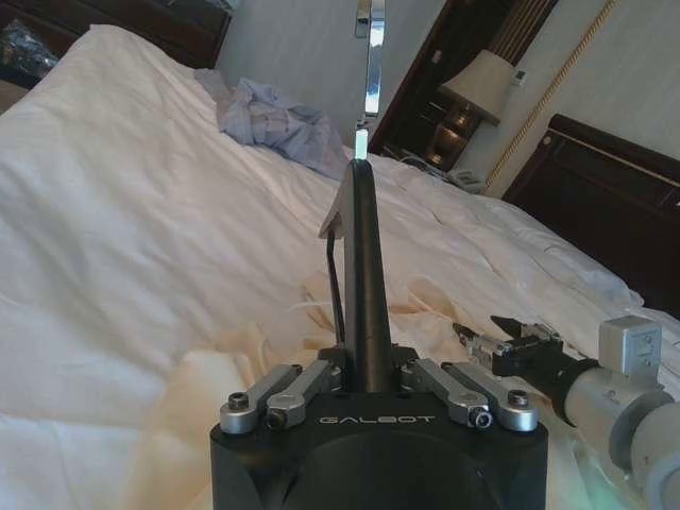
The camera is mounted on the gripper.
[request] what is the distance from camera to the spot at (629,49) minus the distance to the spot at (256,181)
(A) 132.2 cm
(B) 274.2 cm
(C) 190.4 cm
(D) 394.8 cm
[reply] A
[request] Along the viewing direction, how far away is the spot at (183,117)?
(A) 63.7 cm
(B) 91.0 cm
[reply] B
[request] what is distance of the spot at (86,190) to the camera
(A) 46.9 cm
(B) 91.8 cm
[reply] A
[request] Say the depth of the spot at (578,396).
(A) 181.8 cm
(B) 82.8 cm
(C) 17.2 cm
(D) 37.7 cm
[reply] D
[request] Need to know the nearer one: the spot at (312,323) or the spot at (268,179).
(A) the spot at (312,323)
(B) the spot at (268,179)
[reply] A
